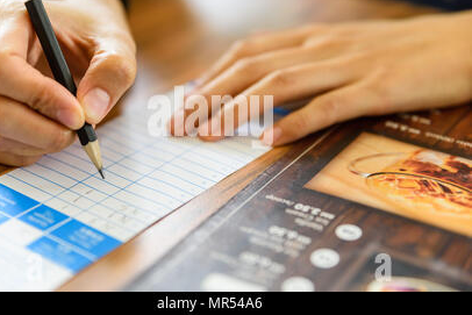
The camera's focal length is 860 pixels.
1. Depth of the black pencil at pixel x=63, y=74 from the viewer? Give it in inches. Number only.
15.9
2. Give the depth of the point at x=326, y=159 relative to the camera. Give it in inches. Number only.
16.9
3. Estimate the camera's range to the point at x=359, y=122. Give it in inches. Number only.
18.5
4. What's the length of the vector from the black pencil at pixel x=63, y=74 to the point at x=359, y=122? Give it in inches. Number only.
6.6
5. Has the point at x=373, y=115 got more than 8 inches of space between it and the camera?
Yep.
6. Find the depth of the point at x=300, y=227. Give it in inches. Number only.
14.7
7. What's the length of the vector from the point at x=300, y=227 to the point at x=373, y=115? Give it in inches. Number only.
5.0
